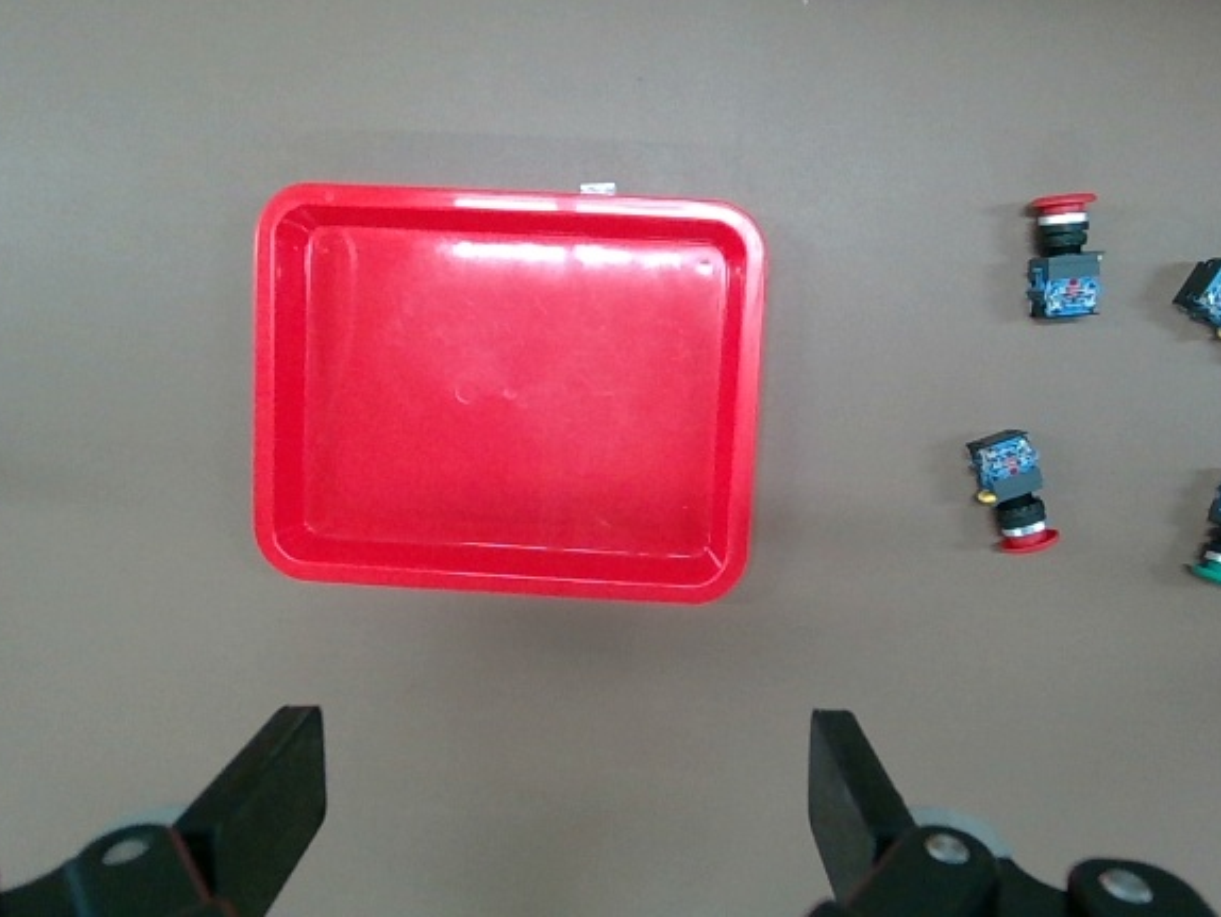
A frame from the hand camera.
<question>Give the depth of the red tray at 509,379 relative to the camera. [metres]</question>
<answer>roughly 0.565 m</answer>
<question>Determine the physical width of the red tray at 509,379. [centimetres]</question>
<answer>roughly 32.9 cm</answer>
